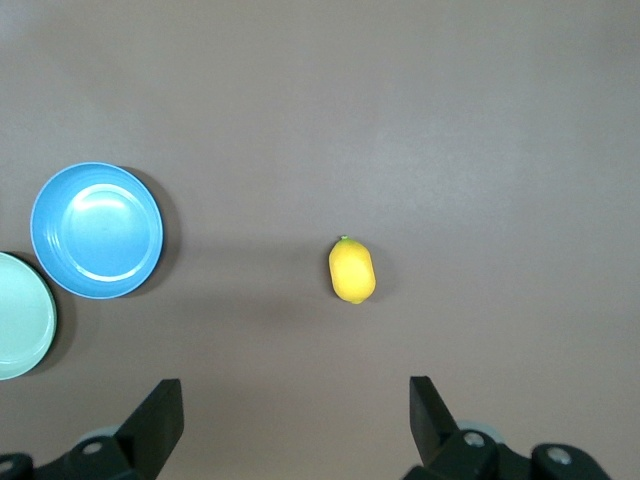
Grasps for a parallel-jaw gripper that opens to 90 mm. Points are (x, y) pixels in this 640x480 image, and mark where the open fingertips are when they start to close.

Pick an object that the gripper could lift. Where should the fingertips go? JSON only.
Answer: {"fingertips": [[323, 274], [379, 262]]}

